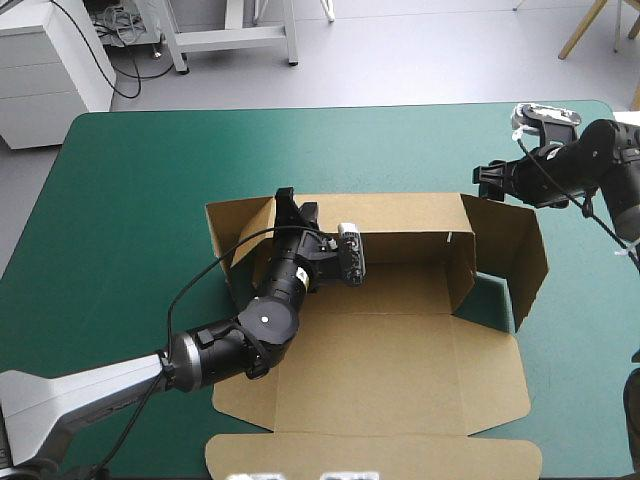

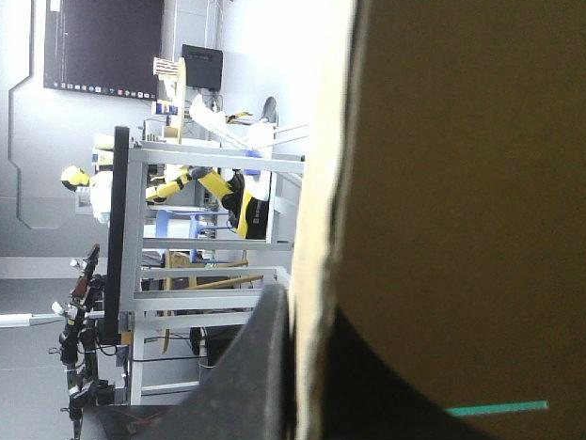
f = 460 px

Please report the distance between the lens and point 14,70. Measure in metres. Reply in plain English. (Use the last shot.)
Depth: 4.90 m.
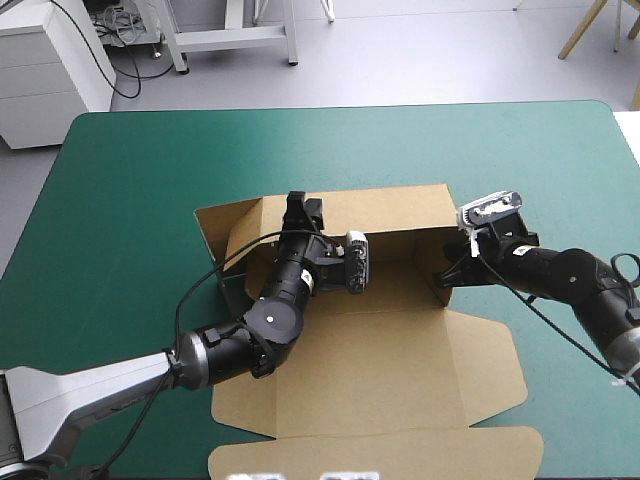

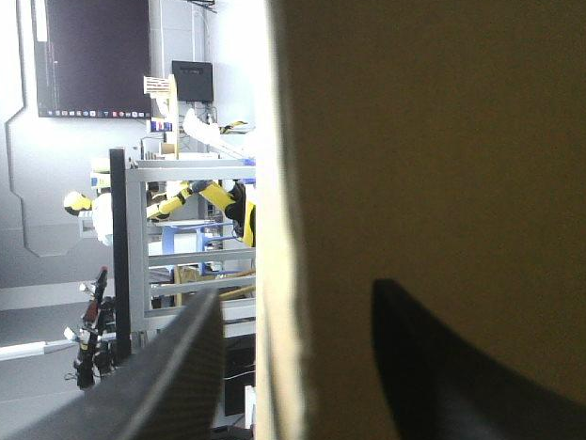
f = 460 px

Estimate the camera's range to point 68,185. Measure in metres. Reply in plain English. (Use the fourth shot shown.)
Around 5.28 m.
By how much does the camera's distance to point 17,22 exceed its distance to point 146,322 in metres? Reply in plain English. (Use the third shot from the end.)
Point 17,22 is farther by 2.99 m.
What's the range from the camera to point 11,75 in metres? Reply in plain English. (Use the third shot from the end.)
Point 11,75 sits about 4.91 m away.
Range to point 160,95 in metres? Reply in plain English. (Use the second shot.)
5.30 m.
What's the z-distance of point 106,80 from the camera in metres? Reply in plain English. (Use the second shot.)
Looks like 5.12 m.
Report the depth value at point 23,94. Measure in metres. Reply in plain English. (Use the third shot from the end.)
Estimated at 4.96 m.
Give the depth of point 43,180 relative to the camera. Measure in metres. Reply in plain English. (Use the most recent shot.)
It's about 5.19 m away.
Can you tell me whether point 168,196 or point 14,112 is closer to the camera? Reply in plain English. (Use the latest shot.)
Closer: point 168,196
